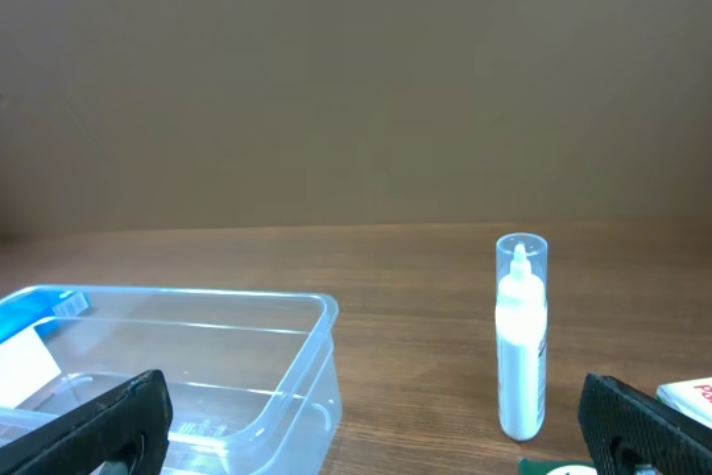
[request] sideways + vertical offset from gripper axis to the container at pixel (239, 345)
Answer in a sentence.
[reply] Move the gripper 120 mm left and 152 mm down.
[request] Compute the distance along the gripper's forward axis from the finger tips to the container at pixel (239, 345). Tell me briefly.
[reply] Estimated 204 mm.
